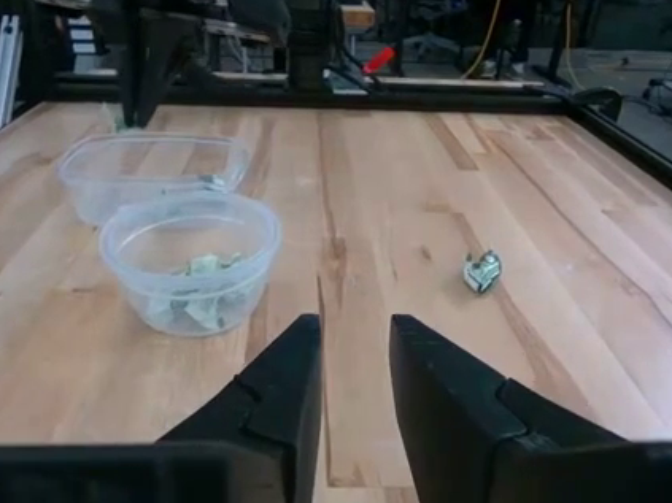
1. Give the range difference of the point at (x=653, y=81) relative to the point at (x=154, y=16). Round it.
Approx. 3.17 metres.
2. camera to the point at (x=336, y=118) longer than camera to the point at (x=293, y=273)?
Yes.
3. distance the point at (x=285, y=103) and the point at (x=653, y=81)
Round it.
Approx. 3.70 metres.
4. Range to the point at (x=196, y=70)? Round it.
Approx. 0.68 metres.
5. Is the point at (x=285, y=103) at a shallower depth than the point at (x=628, y=48)?
Yes.
